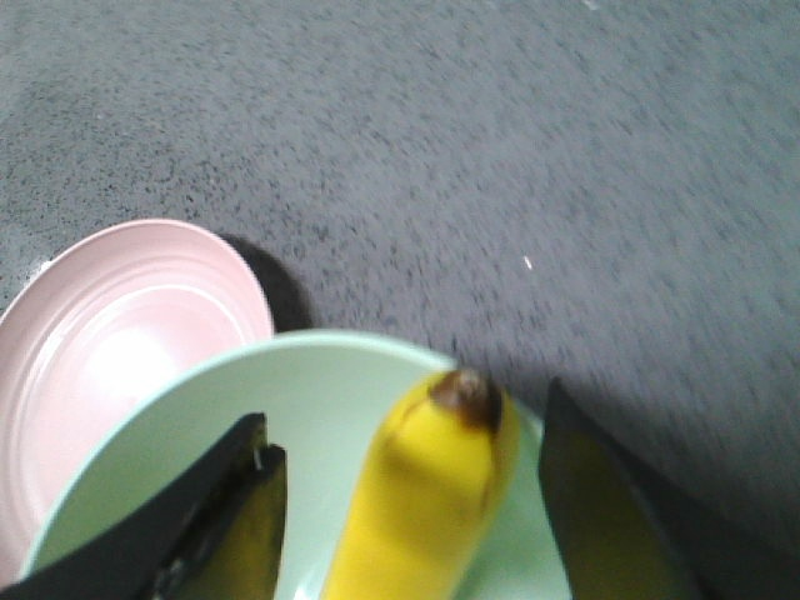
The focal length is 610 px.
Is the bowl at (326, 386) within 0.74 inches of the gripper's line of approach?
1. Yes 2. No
2.

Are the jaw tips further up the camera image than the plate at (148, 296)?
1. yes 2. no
2.

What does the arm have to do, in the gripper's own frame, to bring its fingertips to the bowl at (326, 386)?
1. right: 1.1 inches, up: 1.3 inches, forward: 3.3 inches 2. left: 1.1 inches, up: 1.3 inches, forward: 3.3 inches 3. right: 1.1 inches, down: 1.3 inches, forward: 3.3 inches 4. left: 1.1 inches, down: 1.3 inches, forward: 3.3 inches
4.

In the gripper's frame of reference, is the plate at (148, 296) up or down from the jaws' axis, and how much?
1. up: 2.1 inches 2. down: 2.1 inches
2.

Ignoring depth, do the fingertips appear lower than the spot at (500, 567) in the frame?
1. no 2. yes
1.

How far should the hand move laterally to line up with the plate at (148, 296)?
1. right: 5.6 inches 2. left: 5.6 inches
2.

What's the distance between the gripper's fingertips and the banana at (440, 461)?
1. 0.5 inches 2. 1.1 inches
2.

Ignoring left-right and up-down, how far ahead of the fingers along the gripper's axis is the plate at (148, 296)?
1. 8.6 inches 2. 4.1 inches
1.

